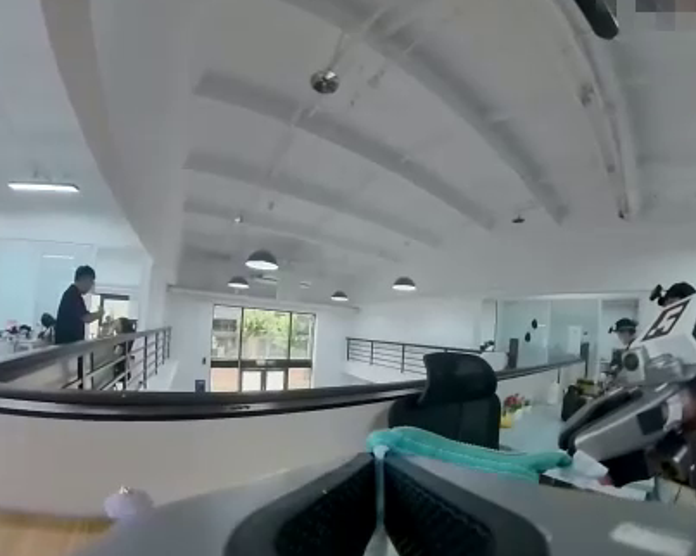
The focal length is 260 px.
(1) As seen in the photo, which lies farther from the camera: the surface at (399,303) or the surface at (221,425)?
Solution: The surface at (399,303)
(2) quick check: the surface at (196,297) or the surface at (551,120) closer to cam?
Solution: The surface at (551,120)
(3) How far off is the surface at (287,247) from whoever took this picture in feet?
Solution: About 21.4ft
